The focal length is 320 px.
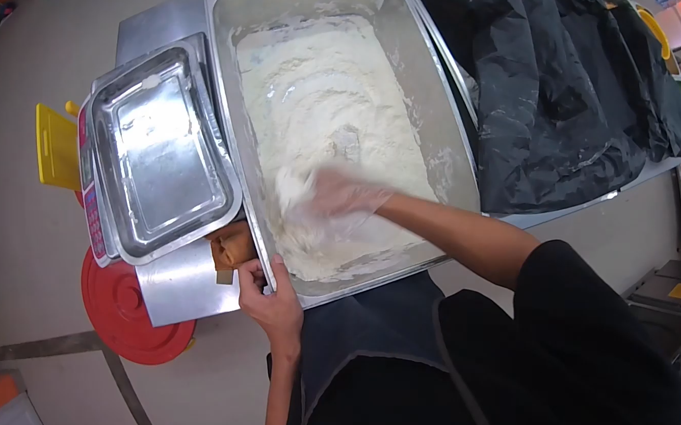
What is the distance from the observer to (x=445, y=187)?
50.5 cm

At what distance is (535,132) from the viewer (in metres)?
0.49

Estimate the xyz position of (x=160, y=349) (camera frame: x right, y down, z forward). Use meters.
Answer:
(-0.616, 0.451, 0.864)

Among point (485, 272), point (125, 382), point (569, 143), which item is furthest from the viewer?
point (125, 382)

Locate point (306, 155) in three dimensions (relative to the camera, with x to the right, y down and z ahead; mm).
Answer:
(-59, -98, 536)

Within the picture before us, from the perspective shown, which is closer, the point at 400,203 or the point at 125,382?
the point at 400,203

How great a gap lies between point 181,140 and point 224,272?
235mm

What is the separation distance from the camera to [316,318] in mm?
373

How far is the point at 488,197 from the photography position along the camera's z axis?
403 mm

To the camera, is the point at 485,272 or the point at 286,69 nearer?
the point at 485,272

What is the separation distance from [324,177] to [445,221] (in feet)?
0.54

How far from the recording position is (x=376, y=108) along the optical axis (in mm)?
552

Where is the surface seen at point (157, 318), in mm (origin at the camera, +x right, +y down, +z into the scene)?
(-348, 192, 497)

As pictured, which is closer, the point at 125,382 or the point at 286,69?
the point at 286,69

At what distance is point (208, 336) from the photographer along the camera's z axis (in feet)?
4.14

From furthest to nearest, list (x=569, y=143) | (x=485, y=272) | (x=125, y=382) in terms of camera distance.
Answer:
(x=125, y=382) → (x=569, y=143) → (x=485, y=272)

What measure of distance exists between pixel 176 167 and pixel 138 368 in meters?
1.41

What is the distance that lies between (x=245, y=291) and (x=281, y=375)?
0.397 ft

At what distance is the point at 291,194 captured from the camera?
0.43 metres

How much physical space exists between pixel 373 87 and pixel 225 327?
117.6cm

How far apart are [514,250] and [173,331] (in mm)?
1012

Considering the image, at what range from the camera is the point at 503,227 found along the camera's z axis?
1.066ft

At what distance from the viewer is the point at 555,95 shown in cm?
47.5
